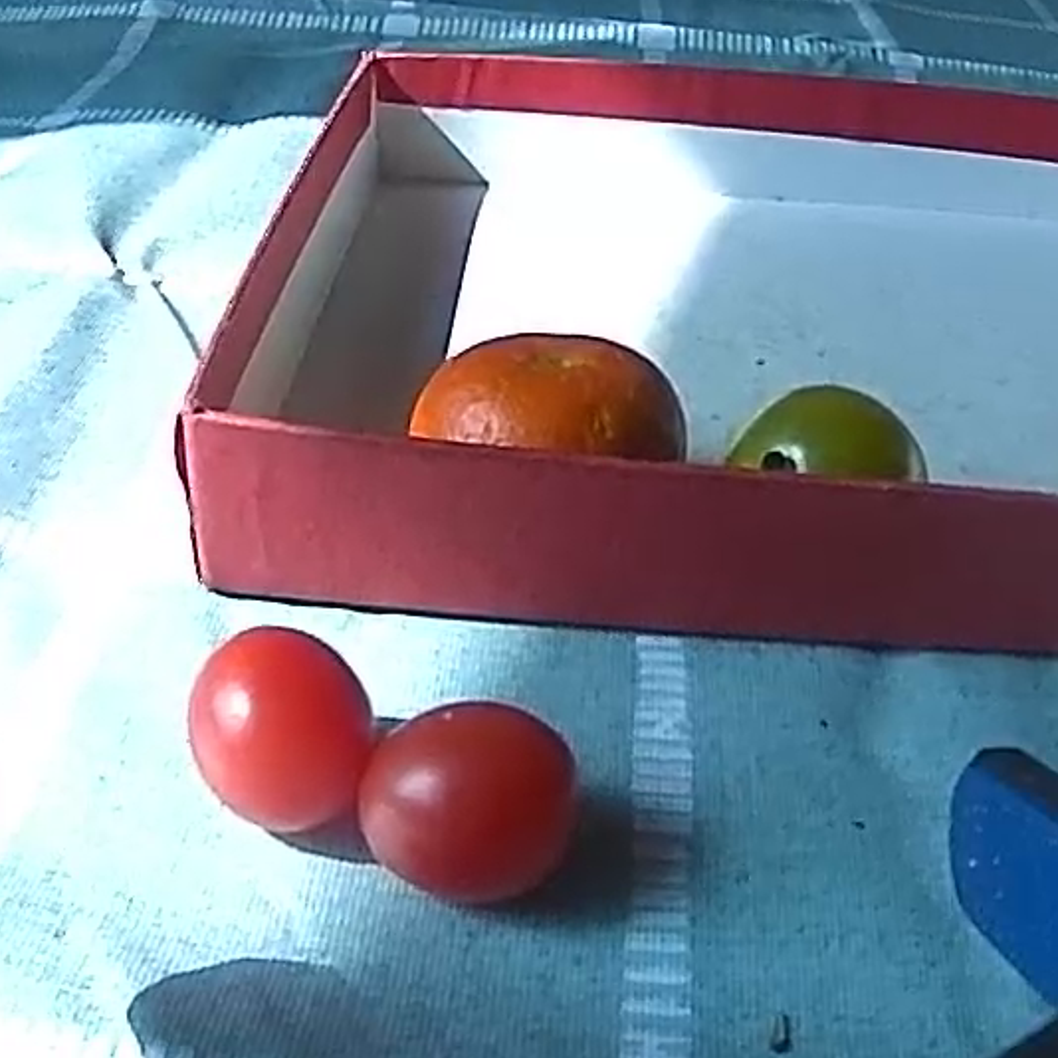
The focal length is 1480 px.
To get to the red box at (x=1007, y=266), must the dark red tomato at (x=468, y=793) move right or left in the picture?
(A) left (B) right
B
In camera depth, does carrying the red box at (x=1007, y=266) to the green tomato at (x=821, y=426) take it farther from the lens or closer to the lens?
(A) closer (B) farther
A
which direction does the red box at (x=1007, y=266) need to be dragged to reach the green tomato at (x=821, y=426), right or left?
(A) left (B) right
A
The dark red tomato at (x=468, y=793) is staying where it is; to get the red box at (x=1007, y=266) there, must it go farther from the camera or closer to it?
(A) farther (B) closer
B
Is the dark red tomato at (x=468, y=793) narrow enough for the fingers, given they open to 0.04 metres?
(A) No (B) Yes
B
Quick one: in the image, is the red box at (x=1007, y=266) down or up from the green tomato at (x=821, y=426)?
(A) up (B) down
A
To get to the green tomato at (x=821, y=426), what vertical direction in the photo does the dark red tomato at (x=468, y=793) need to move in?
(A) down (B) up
B
